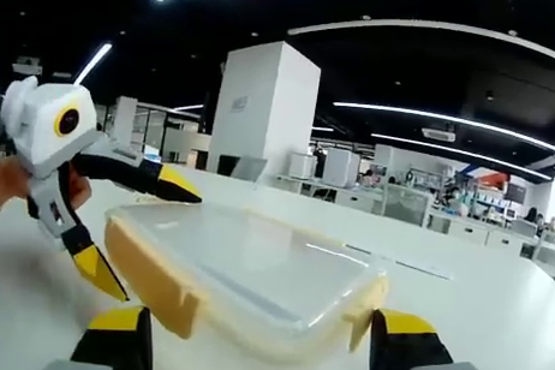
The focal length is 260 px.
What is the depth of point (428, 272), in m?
0.399
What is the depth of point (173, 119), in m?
5.556
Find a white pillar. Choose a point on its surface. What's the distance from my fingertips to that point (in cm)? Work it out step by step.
Where the fingertips would meet: at (282, 306), depth ≈ 12.8 cm
White pillar: at (268, 90), depth ≈ 318.9 cm
Forward = object depth - fingertip depth = 318.9 - 12.8 = 306.1 cm
Right of the fingertips ≈ 8.8 cm
Down from the fingertips ≈ -155.6 cm
Distance = sqrt(forward^2 + right^2 + down^2) = sqrt(306.1^2 + 8.8^2 + (-155.6)^2) = 343.5 cm
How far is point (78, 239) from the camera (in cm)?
15.7
